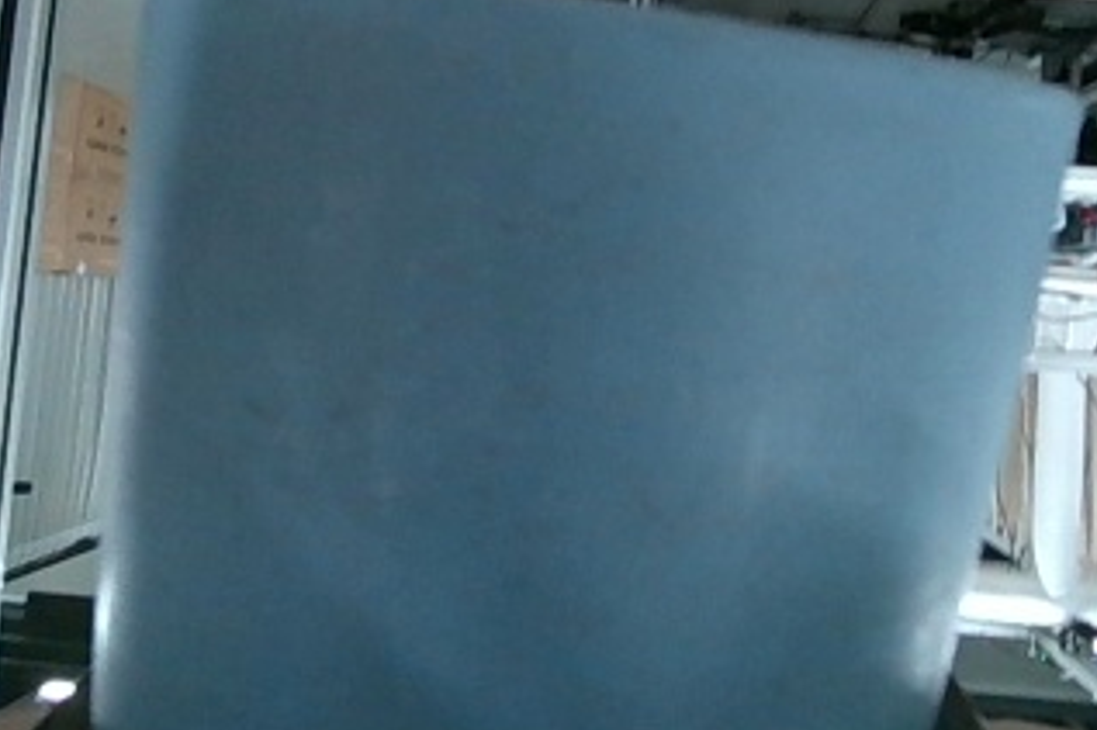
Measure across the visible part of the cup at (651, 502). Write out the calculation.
Actual size ≈ 6.9 cm
Edge pixels: (110, 459), (976, 529)
Size in pixels = √((976 - 110)² + (529 - 459)²) = 869 px
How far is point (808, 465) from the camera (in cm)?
9.5
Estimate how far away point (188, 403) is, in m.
0.099
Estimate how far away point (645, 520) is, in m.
0.091
